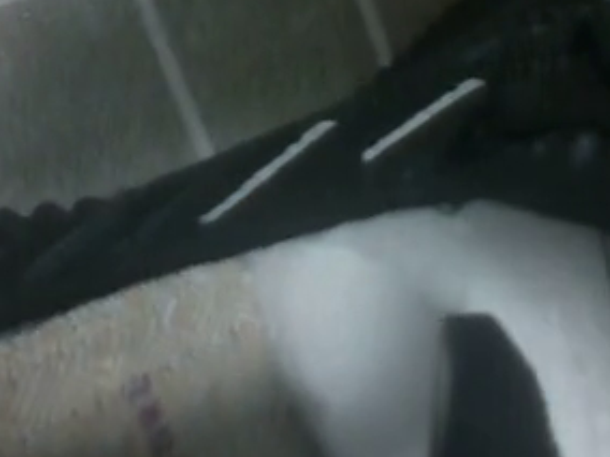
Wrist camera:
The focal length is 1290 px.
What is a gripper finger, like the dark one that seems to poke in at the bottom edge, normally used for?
It is used to grasp and hold objects.

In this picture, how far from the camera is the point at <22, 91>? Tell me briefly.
0.208 m from the camera.

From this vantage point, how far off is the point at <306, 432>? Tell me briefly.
0.206 m.

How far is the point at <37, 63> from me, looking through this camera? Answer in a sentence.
That's 0.208 m.

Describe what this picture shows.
A blurry close-up shows a long black item with two slanted white stripes lying across the view, with a grey lined surface above it and beige and white areas below.

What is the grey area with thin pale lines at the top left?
A surface that looks tiled

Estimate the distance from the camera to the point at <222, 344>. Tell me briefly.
About 0.202 m from the camera.

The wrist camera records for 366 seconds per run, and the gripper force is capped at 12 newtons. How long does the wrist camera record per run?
366 seconds

